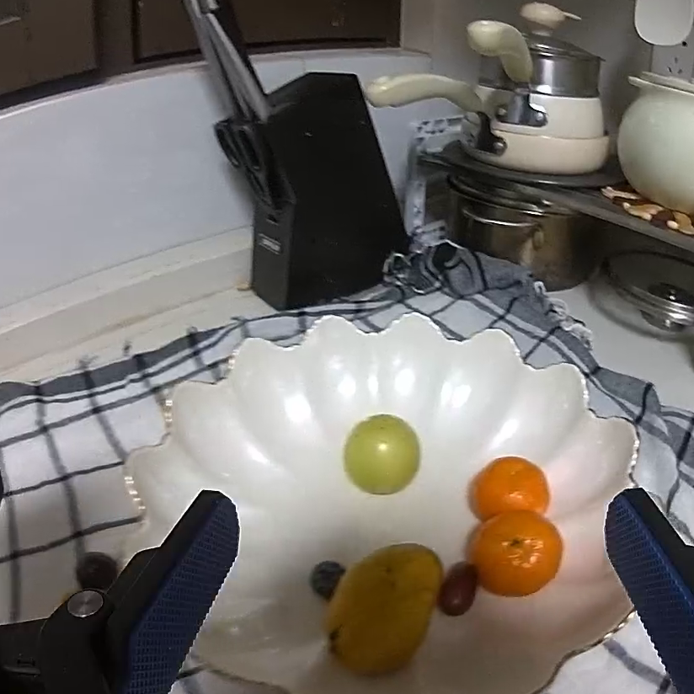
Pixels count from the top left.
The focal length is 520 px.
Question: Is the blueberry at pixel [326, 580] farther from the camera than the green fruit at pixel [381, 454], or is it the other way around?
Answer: The green fruit is deeper.

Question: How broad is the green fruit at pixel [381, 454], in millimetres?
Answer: Maybe 47 mm.

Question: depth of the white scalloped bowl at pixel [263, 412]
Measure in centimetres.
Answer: Around 34.1 cm.

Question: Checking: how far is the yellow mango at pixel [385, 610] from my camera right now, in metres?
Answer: The yellow mango at pixel [385, 610] sits about 0.216 m away.

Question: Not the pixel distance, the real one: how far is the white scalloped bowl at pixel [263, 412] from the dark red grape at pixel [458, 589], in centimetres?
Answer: They're about 17.7 cm apart.

